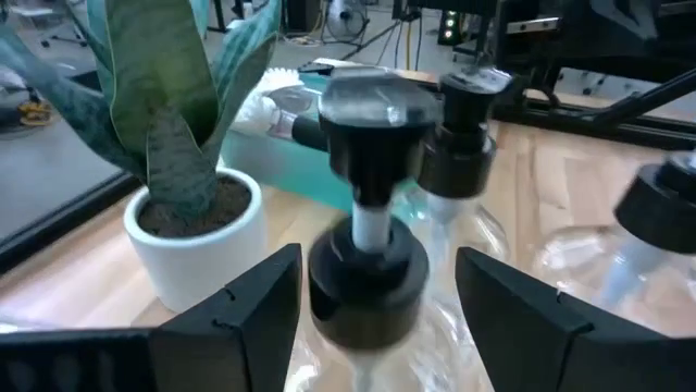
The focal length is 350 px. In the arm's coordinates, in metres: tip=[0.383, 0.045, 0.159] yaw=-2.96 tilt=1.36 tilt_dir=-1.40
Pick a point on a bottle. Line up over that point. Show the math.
Bottle: pixel (369, 262)
Where the gripper would land: (383, 260)
Error right in the picture ≈ -0.006 m
Error up in the picture ≈ -0.011 m
Picture right, in the arm's axes = (cos(yaw), sin(yaw)) = (cos(-2.96), sin(-2.96)) = (-0.984, -0.181)
Picture up, in the arm's axes = (-sin(yaw), cos(yaw)) = (0.181, -0.984)
Move = error right × picture right + error up × picture up = -0.006 × (-0.984, -0.181) + (-0.011) × (0.181, -0.984) = (0.004, 0.012) m
New position = tip + move = (0.383, 0.045) + (0.004, 0.012) = (0.387, 0.057) m
Length of the move = √(0.004² + 0.012²) = 0.013 m
Lined up before the move (within 0.02 m)? 0.013 < 0.02, so yes
